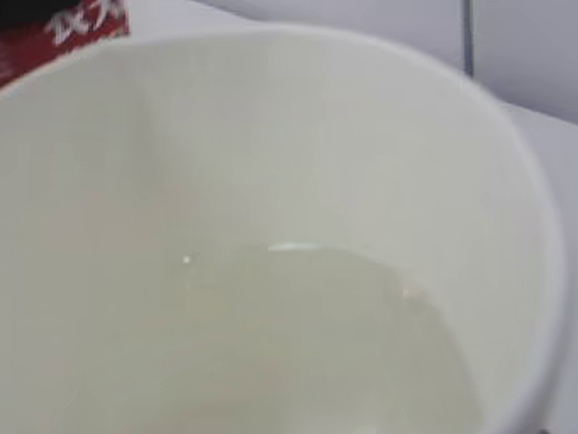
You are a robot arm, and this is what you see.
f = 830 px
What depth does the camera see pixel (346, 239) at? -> 12.4 cm.
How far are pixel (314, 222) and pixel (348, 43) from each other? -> 3.0 cm.
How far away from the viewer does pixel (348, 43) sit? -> 10.5 cm.
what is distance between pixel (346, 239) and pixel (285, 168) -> 1.4 cm.
